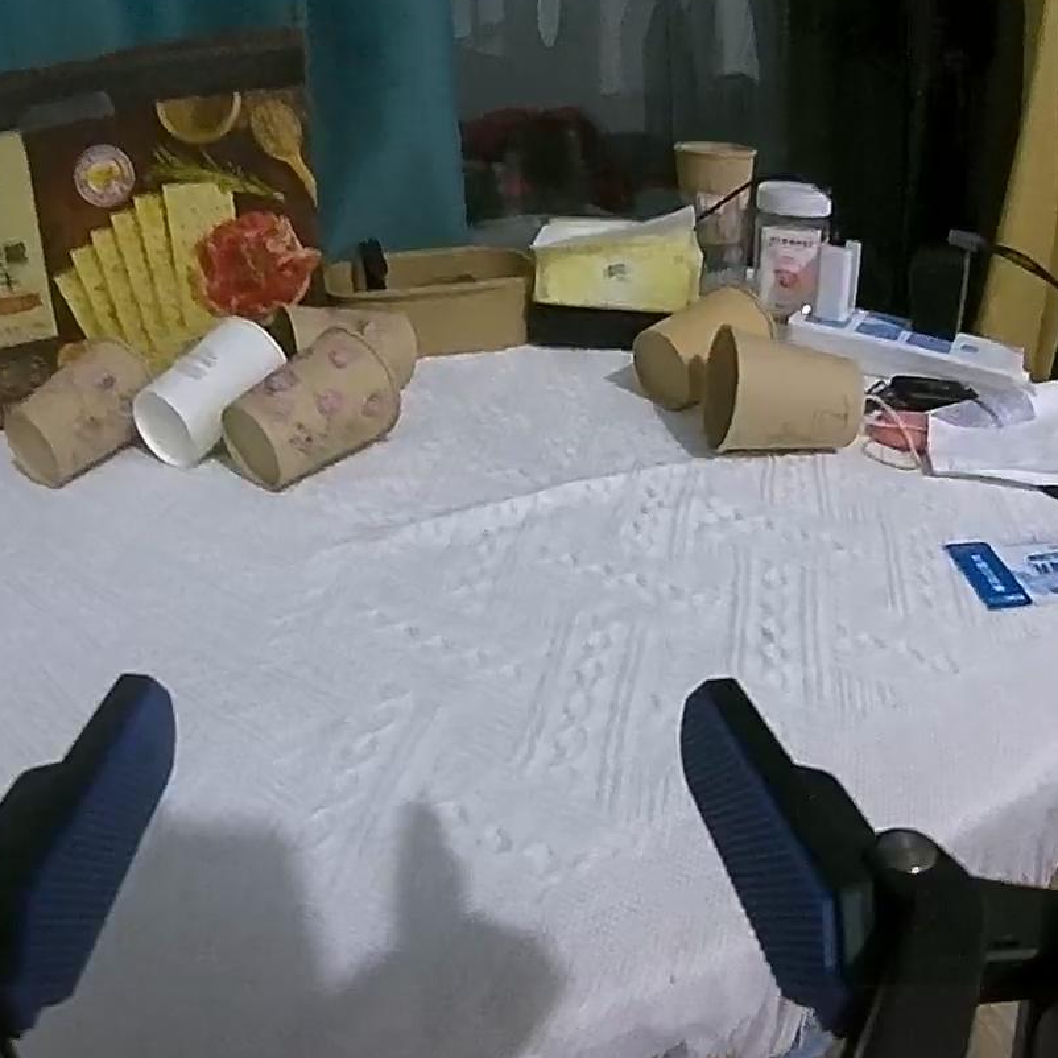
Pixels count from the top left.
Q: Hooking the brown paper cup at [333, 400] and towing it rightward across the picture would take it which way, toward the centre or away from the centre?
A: toward the centre
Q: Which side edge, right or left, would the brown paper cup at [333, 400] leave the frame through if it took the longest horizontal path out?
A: right
